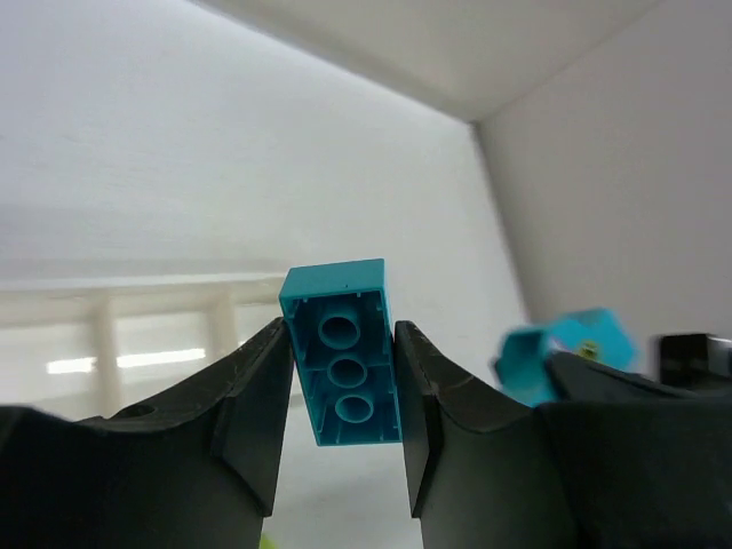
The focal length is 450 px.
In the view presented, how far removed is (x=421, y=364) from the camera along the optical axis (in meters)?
0.10

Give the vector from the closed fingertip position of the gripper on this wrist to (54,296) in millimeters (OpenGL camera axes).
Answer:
(-184, 7, -118)

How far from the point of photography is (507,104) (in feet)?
2.62

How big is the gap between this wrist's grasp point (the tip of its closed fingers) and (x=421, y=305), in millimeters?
417

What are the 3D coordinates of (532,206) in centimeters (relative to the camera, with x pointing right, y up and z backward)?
(28.5, 12.9, -77.5)

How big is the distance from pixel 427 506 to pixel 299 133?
497mm

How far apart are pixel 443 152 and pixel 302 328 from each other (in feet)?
2.07

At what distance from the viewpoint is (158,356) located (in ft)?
1.11

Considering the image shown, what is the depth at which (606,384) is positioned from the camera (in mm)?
203

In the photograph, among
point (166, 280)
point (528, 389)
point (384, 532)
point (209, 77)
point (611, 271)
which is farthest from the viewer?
point (611, 271)

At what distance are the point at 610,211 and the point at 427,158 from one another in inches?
11.54

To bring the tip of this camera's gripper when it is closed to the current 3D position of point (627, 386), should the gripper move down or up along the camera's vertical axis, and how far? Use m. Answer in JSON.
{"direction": "down", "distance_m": 0.033}

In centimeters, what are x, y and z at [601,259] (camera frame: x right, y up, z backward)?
(36.1, 3.4, -69.0)

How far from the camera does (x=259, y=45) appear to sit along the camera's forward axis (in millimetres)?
522

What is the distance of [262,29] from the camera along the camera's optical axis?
531mm

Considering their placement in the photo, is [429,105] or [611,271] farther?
[429,105]

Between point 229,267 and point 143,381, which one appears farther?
point 229,267

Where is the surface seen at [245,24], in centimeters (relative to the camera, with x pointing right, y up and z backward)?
(-14.3, 29.9, -51.6)

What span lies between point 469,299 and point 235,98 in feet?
1.29

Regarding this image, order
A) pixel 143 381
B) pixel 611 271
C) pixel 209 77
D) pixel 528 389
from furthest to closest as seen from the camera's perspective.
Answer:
pixel 611 271
pixel 209 77
pixel 143 381
pixel 528 389

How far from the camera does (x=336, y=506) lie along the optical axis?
15.71 inches

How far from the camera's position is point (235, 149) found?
451mm

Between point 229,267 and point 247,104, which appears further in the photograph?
point 247,104

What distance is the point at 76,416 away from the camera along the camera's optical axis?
293 mm

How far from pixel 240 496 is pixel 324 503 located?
1.135 ft

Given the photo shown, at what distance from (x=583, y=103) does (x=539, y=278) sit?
291 mm

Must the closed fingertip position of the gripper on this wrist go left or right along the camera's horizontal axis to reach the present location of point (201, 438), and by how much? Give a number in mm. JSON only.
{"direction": "left", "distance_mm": 18}
